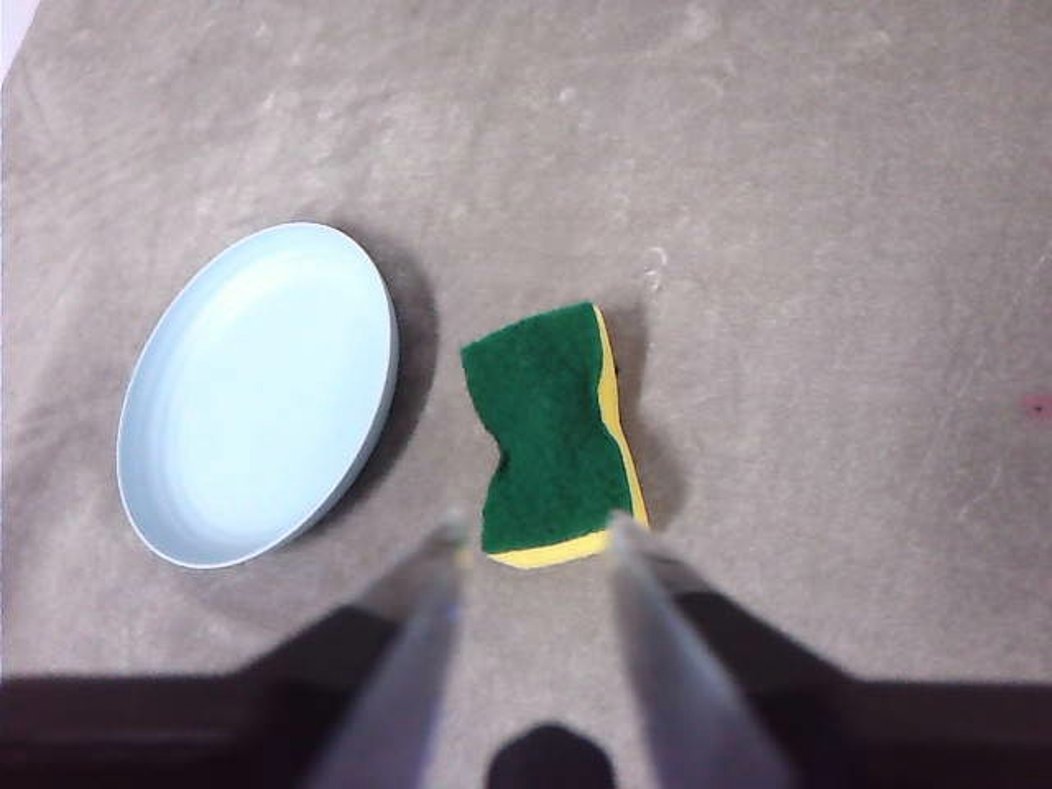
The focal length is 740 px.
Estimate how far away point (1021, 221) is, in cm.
27.8
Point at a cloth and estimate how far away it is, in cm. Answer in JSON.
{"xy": [794, 196], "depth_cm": 32.4}
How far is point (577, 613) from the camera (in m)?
0.309
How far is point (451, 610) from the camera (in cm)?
12.1
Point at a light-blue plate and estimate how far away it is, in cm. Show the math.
Location: (257, 401)
Opposite edges: (176, 561), (340, 233)
Span in pixels = sqrt((340 - 176)**2 + (561 - 233)**2) = 367 px
True span ~ 19.4 cm
Distance = focal length * true span / span in pixels = 740 * 19.4 / 367 = 39.1 cm
